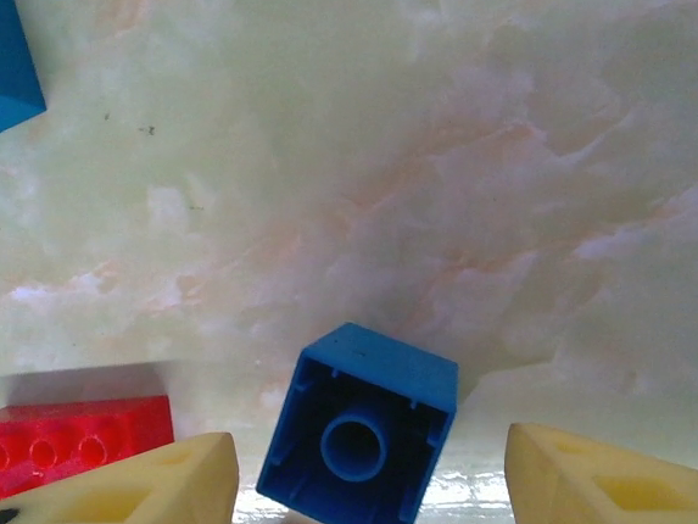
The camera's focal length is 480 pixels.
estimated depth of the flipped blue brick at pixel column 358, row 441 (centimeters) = 10.1
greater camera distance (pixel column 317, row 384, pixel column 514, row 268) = pixel column 514, row 268
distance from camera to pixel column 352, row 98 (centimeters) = 13.3
